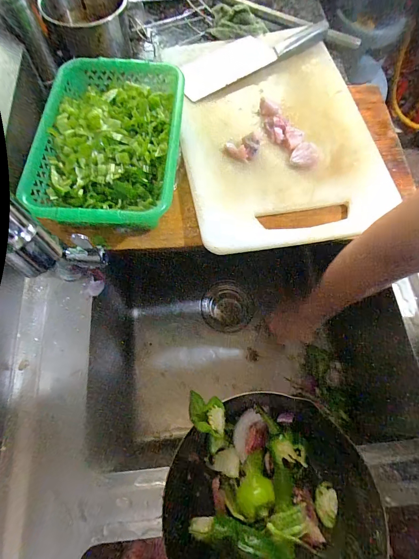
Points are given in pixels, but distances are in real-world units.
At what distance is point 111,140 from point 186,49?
311 mm

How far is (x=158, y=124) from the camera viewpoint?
0.430 meters

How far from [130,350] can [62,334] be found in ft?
0.709

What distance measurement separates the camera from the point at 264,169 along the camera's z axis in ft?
1.468

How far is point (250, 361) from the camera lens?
2.020ft

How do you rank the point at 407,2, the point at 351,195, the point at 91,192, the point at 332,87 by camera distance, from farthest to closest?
the point at 407,2 > the point at 332,87 > the point at 351,195 > the point at 91,192

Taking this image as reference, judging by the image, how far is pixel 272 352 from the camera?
618 millimetres

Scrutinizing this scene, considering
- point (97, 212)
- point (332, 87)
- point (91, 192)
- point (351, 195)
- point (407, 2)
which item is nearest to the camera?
point (97, 212)

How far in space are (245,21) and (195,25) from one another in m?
0.095

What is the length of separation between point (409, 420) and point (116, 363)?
472mm

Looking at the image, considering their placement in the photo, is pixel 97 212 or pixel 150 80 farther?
pixel 150 80

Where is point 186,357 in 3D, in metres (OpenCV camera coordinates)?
(-0.047, 0.158, 0.619)

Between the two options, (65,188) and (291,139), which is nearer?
(65,188)

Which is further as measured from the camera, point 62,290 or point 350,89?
point 350,89

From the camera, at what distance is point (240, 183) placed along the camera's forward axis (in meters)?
0.440

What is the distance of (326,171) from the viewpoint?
1.509ft

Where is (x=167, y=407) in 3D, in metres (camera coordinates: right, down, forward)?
(-0.079, 0.242, 0.579)

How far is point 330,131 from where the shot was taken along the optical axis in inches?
18.90

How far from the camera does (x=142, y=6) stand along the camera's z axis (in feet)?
1.928

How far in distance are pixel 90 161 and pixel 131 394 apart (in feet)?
1.340

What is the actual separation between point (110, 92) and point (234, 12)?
31.8 cm

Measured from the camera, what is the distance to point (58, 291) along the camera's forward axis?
0.408 m

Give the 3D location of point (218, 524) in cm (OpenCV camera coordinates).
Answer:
(0.9, 23.5, 29.4)
